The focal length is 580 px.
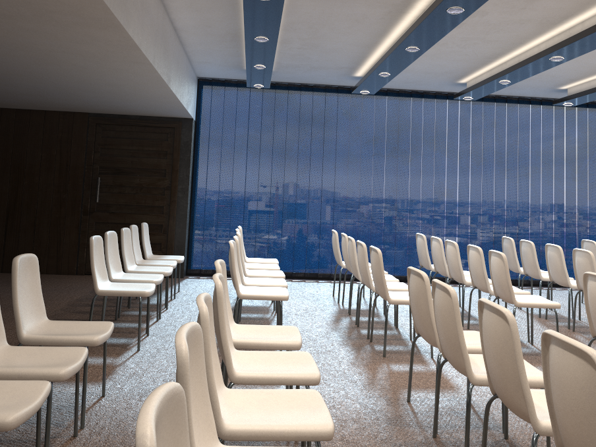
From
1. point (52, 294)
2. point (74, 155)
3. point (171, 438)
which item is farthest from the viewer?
point (74, 155)

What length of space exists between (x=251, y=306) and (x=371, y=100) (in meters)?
4.16

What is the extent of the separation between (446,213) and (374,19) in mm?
4566

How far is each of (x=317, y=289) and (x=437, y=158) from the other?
2.98 metres

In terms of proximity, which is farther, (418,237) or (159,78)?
(418,237)

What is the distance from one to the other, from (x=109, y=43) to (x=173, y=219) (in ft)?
15.4

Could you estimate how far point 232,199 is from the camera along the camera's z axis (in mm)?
9214

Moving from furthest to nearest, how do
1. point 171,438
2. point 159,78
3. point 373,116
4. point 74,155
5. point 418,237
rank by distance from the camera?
point 373,116 > point 74,155 > point 418,237 > point 159,78 > point 171,438

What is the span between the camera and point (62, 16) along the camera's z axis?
3.79 metres

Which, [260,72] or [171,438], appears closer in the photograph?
[171,438]

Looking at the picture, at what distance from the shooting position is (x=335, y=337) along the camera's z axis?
5.68 meters

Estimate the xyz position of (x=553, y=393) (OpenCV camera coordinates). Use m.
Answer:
(0.85, 0.56, 2.02)

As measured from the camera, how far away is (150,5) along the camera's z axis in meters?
4.87

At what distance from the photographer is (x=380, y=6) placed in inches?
208

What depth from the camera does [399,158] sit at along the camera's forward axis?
9.40 m

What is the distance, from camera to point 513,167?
958cm

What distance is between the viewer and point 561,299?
8.54 metres

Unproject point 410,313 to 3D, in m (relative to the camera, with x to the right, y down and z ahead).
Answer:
(1.08, 0.85, 5.70)

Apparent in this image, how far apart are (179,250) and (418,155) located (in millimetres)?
4109

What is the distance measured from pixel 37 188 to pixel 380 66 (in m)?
5.46

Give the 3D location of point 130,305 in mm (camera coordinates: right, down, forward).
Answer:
(-1897, 918, 6769)

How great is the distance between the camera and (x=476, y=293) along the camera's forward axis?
8.75m

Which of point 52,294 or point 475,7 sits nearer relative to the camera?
point 475,7
